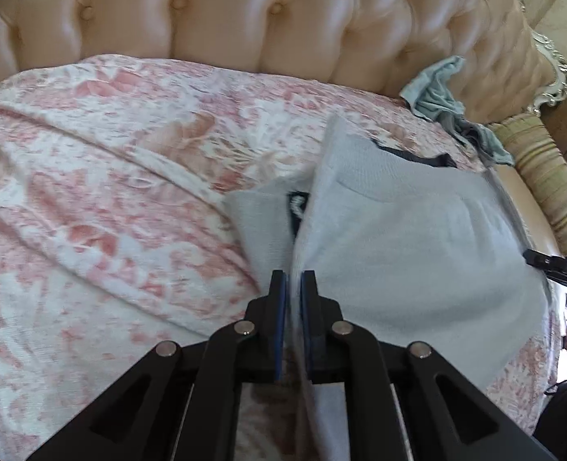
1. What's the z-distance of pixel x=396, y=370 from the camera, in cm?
6.2cm
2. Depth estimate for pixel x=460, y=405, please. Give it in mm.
44mm
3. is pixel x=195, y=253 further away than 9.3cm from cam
Yep
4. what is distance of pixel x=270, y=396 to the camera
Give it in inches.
4.1in
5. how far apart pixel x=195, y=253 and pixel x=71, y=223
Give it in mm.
79mm
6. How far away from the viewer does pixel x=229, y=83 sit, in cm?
27.1cm
